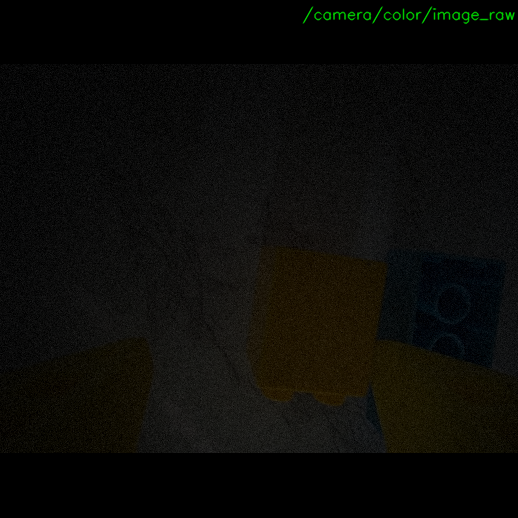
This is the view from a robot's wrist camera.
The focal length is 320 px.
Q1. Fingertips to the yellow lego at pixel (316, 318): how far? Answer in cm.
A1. 2.2

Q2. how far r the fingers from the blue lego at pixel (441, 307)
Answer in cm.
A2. 6.4

